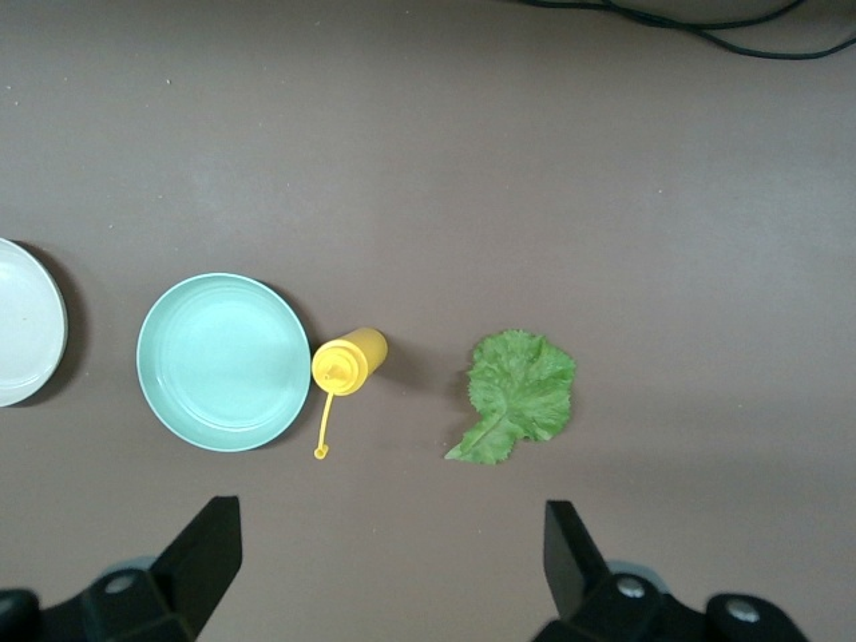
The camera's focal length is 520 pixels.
**Question:** How far should I advance the hand so its fingertips are level with the leaf? Use meters. Reply in plain English.
**Answer:** Looking down the gripper's axis, the fingertips are behind the leaf by 0.388 meters.

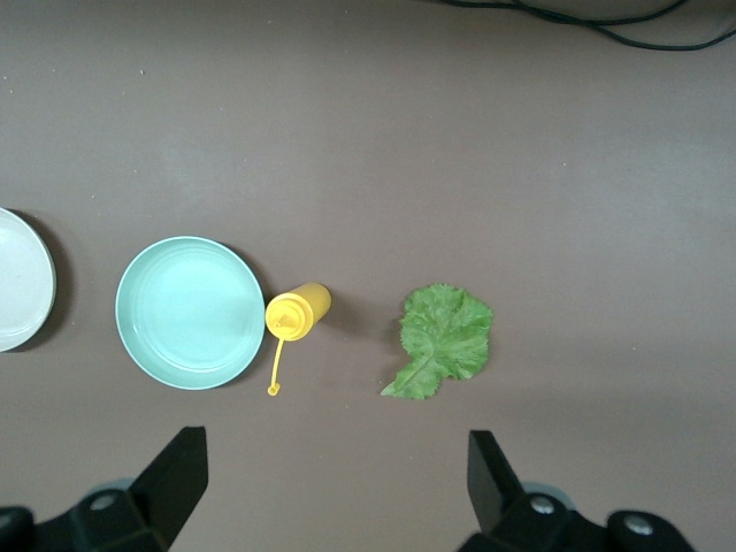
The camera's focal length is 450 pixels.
**Question:** How far should I advance the hand so its fingertips are level with the leaf? Use meters. Reply in plain English.
**Answer:** Looking down the gripper's axis, the fingertips are behind the leaf by 0.388 meters.

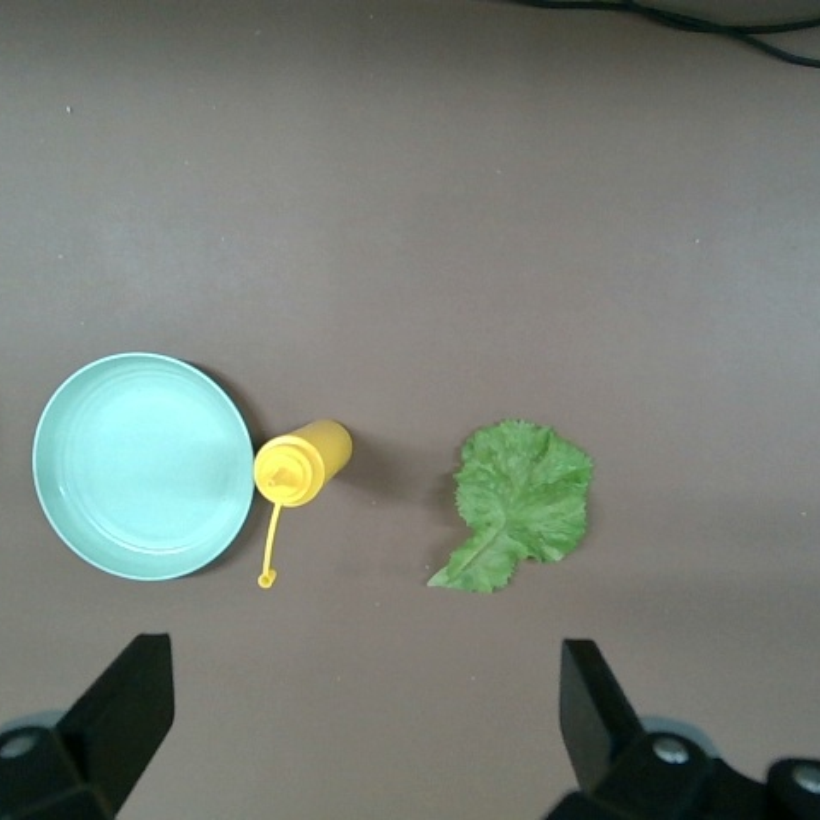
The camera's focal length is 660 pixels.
**Question:** How far should I advance the hand so its fingertips are level with the leaf? Use meters. Reply in plain English.
**Answer:** Looking down the gripper's axis, the fingertips are behind the leaf by 0.388 meters.

